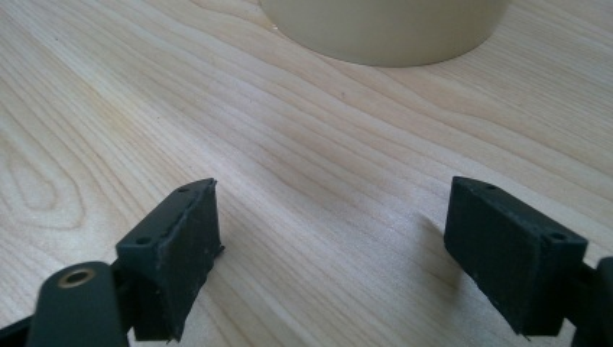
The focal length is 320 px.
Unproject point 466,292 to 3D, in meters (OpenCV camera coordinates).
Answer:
(0.050, 0.037, 0.097)

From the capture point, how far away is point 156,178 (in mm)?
116

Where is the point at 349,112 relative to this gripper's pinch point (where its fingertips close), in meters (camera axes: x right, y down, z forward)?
(0.009, -0.032, 0.019)

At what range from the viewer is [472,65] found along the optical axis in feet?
0.477

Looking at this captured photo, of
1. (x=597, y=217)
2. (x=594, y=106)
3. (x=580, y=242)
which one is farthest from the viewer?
(x=594, y=106)

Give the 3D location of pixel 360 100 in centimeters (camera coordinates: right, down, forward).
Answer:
(2.3, -3.1, 13.5)

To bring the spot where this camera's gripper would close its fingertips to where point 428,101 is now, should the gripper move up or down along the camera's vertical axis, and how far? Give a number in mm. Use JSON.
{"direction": "up", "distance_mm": 37}

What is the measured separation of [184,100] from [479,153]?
12.2 centimetres

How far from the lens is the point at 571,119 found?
0.130 meters

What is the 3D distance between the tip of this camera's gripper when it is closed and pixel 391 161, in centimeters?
2.7

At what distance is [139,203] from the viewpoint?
0.364ft

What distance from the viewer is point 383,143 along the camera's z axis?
12.4 cm

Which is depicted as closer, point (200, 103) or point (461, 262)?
point (461, 262)

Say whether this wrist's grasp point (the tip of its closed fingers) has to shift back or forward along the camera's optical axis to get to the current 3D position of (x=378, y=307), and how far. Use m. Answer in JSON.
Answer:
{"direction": "back", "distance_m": 0.018}

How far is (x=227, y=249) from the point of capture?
103 millimetres

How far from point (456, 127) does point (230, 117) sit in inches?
3.64

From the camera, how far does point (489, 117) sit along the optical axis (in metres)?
0.130

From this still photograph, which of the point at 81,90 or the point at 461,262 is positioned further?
the point at 81,90

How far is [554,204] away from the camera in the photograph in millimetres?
111

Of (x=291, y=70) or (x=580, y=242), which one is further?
(x=291, y=70)

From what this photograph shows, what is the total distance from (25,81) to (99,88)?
34 mm

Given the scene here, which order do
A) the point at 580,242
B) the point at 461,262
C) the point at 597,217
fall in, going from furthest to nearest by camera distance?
the point at 597,217 > the point at 461,262 > the point at 580,242

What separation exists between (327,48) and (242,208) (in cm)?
8.5

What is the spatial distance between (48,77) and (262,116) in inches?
3.95

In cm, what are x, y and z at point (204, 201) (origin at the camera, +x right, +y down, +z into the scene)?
(-2.5, 0.7, 7.9)

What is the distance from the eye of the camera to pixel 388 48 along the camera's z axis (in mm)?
136

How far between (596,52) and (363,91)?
116 millimetres
